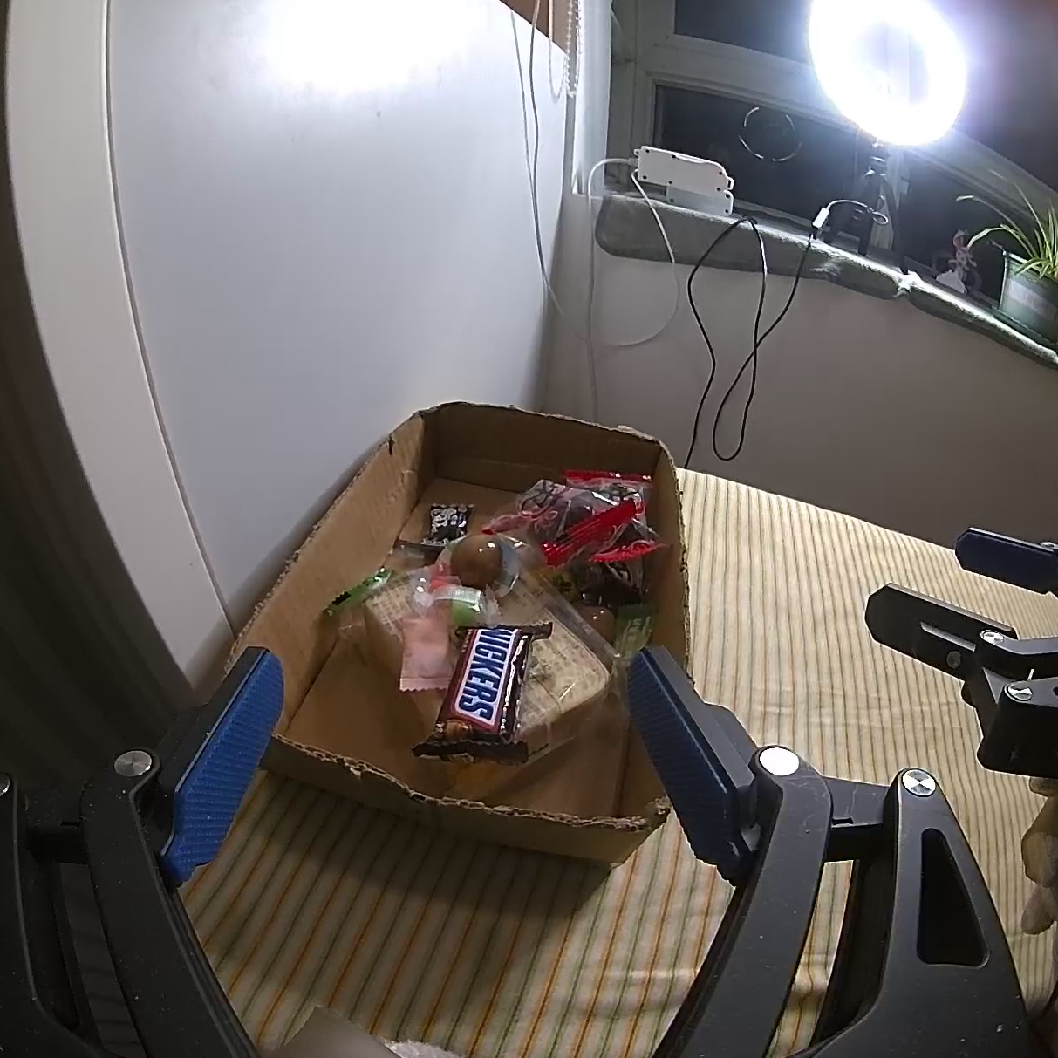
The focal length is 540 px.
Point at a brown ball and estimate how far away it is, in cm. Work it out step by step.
Position in the image: (477, 557)
Edges: (450, 561), (503, 561)
Size in the image = 503 - 450 = 53 px
Actual size: about 2.5 cm
Depth = focal length * actual size / size in the image = 540 * 2.5 / 53 = 25.5 cm
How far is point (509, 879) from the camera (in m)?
0.172
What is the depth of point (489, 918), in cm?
15.9
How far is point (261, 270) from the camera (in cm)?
19.7
